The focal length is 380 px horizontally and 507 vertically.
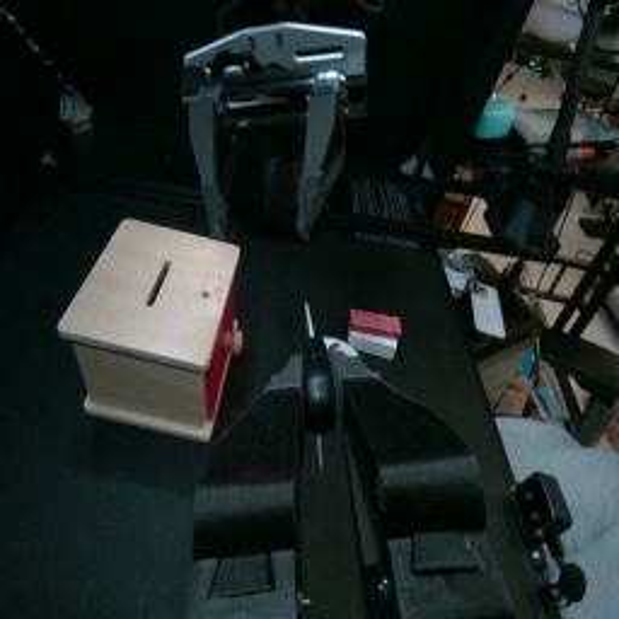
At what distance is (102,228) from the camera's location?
60.3cm

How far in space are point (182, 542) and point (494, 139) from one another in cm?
95.8

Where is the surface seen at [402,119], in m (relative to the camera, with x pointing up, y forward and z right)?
(0.311, 0.810, 0.197)

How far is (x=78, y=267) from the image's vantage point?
550mm

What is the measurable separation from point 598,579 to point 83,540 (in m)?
0.667

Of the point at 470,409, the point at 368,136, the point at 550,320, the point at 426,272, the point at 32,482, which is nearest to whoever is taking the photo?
the point at 32,482

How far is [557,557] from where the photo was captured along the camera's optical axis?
40.7 cm

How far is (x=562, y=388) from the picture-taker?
1458 mm

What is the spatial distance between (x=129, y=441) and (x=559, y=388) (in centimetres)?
157.8

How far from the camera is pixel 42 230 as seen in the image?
578 mm

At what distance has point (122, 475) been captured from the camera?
402 millimetres

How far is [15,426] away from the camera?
1.346 feet

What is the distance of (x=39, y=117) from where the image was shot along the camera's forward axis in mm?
645

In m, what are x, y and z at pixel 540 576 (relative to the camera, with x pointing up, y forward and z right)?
(-0.221, 0.418, 0.256)

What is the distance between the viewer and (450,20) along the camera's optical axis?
71.2cm

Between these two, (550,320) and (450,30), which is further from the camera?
(550,320)

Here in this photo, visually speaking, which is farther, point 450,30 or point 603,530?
point 450,30

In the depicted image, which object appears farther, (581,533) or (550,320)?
(550,320)

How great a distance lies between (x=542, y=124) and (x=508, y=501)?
0.848 meters

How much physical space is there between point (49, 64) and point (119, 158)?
15.4 centimetres

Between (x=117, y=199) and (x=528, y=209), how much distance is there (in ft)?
2.474

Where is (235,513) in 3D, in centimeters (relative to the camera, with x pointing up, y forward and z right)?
(-2.8, 7.0, -1.4)

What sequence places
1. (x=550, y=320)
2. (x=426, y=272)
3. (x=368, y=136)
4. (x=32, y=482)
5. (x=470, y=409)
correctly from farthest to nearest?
(x=550, y=320) → (x=368, y=136) → (x=426, y=272) → (x=470, y=409) → (x=32, y=482)
